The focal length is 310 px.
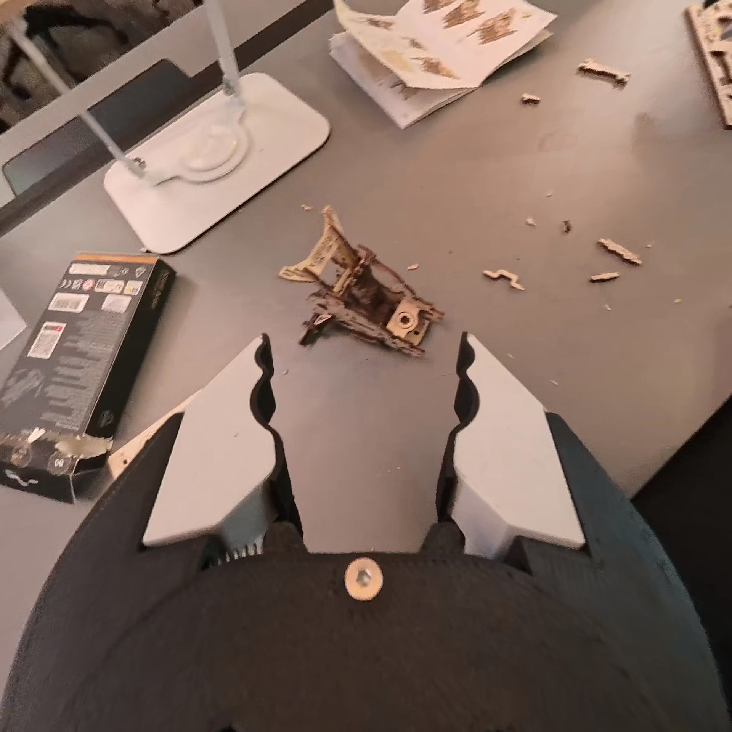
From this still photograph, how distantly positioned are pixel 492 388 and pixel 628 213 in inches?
10.24

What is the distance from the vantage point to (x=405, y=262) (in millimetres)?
261

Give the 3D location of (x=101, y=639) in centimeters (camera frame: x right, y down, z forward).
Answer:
(-4.0, 4.1, 4.6)

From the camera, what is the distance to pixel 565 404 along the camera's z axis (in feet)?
0.683

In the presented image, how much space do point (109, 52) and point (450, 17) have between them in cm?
245.4

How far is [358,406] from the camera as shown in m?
0.228

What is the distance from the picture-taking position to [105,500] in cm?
6.5

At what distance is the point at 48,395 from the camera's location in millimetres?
237

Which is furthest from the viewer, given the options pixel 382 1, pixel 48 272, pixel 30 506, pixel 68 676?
pixel 382 1

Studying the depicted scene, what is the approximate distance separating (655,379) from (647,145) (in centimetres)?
21.1

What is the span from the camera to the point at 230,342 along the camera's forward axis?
260mm

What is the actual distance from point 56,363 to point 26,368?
0.091ft

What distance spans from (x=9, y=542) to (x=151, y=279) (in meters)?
0.226

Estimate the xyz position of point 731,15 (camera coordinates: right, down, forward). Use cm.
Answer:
(34.4, -33.0, 28.9)

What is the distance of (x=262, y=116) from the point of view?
0.340 metres

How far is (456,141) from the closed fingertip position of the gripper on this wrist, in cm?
26.1

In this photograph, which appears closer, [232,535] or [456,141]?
[232,535]

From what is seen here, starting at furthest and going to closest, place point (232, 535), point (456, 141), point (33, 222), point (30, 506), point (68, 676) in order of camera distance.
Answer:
point (33, 222) → point (456, 141) → point (30, 506) → point (232, 535) → point (68, 676)

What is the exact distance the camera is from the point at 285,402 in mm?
237

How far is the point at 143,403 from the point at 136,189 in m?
0.244

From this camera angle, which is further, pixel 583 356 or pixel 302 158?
pixel 302 158

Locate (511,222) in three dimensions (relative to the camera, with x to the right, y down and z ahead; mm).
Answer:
(123, -121, 259)

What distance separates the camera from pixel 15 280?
1.048ft

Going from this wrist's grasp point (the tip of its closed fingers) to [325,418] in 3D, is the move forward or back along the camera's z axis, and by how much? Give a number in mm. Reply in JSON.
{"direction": "forward", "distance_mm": 77}

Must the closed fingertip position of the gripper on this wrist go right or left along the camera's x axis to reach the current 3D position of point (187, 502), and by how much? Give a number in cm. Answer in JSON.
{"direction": "left", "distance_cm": 3.8}

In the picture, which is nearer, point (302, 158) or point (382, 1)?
point (302, 158)

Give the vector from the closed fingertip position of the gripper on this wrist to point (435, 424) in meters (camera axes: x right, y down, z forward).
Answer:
(0.049, 0.057, 0.064)
